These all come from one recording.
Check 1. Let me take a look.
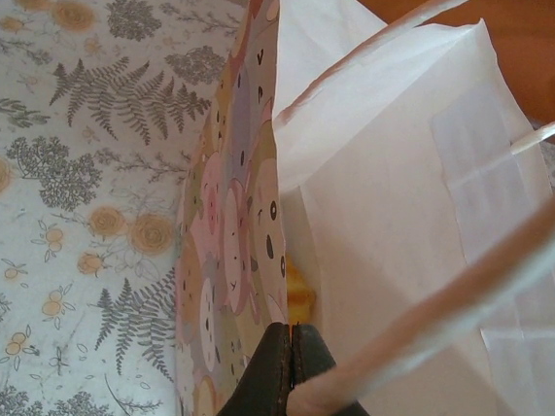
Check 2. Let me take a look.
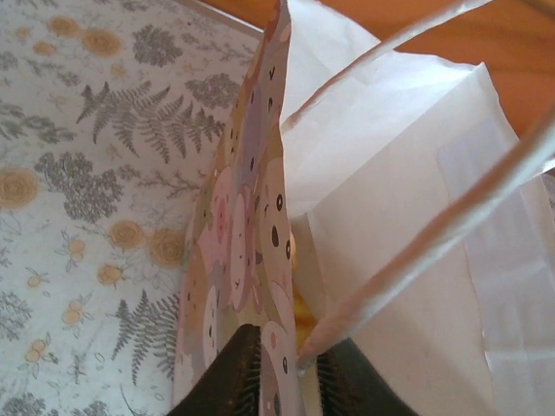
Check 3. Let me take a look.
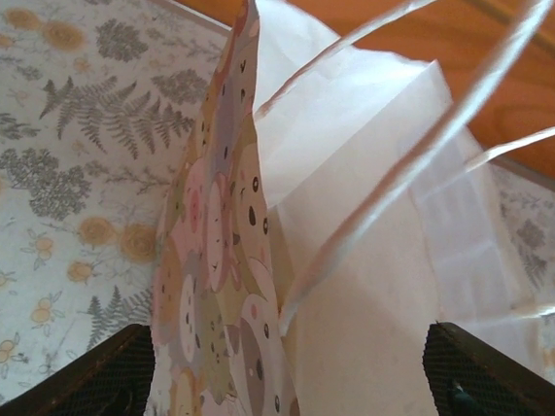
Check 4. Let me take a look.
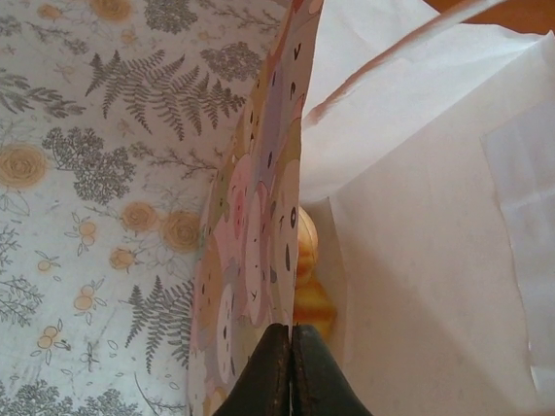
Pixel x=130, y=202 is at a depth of 340 millimetres.
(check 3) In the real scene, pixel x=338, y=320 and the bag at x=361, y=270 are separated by 43 millimetres, point to point.
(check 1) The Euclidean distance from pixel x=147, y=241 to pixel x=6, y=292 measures 114 millimetres.
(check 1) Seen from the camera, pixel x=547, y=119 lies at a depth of 630 millimetres.
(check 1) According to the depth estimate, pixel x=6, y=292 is 302 millimetres from the camera.
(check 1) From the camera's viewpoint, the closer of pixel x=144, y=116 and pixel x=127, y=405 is pixel x=127, y=405.
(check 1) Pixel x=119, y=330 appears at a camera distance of 319 millimetres.
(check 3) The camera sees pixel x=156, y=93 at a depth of 439 millimetres.
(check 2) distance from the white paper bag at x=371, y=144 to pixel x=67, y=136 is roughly 297 millimetres
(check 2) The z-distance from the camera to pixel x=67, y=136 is 373 millimetres.
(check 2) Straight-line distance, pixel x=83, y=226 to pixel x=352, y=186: 242 millimetres.
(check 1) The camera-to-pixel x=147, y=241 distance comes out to 350 millimetres.
